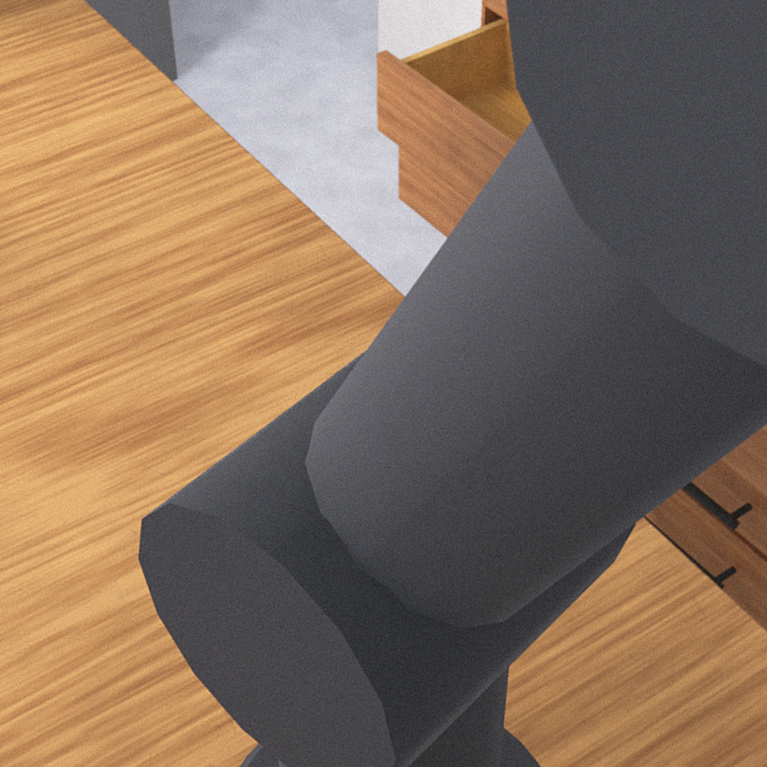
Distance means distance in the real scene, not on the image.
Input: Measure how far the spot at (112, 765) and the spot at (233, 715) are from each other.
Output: About 17.8 centimetres
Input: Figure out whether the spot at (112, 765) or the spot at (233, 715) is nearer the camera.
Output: The spot at (233, 715)
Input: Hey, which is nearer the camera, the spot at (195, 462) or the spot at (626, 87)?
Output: The spot at (626, 87)
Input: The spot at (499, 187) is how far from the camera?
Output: About 28.1 centimetres
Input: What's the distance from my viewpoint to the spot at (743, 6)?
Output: About 18.4 centimetres
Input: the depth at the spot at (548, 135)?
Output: About 21.9 centimetres
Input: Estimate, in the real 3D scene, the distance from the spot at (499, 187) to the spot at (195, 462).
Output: About 44.0 centimetres
